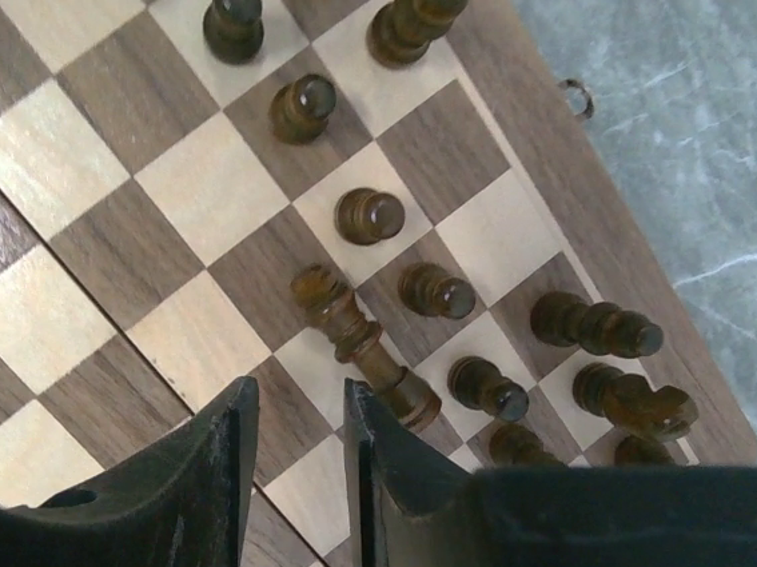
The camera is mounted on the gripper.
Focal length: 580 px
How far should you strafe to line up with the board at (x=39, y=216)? 2.7 in to the left
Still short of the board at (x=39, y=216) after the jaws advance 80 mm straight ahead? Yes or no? No
